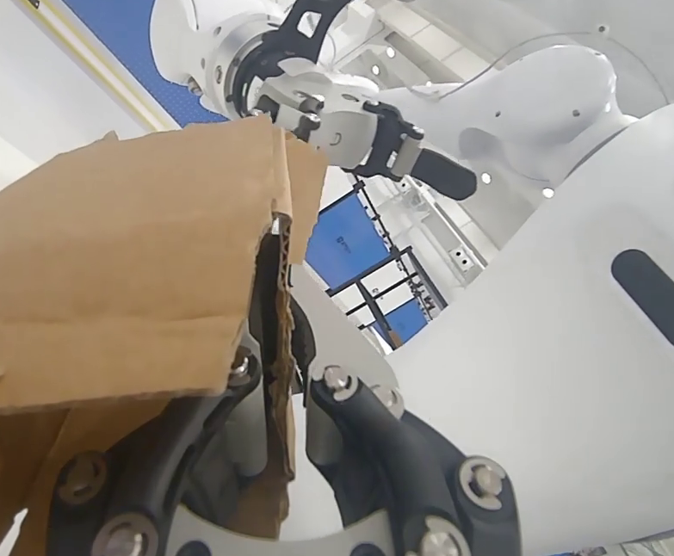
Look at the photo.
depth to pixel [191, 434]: 7.6 cm
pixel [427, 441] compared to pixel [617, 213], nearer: pixel [427, 441]
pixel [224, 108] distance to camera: 29.4 cm
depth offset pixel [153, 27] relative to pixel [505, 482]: 23.6 cm
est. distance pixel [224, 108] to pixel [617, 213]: 27.9 cm
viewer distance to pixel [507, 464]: 31.5 cm
